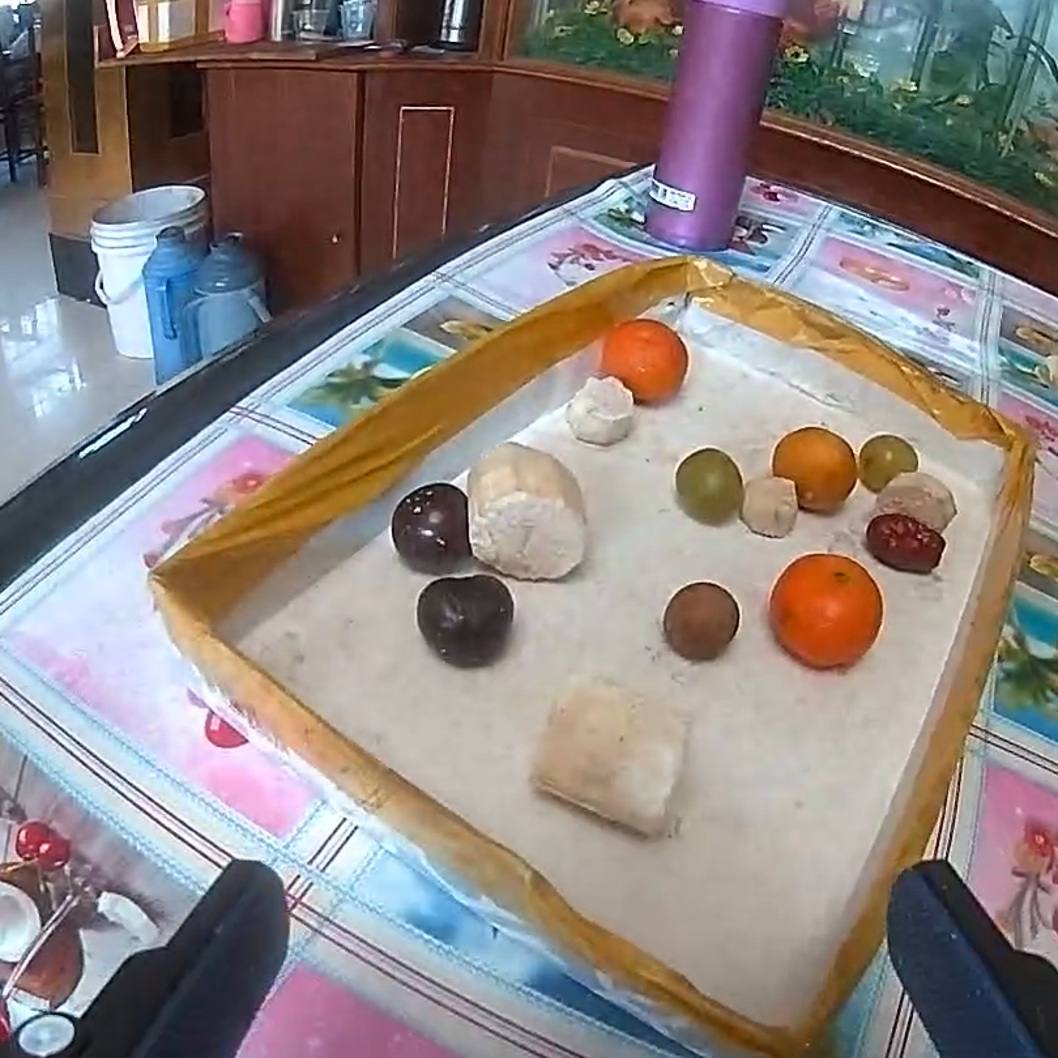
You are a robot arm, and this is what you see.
Operator: Is the orange @ (826, 608) closer to the left or right edge of the photo?
Robot: right
Operator: Which way should the orange @ (826, 608) slide to get closer to the centre of the photo, right or left?
Robot: left
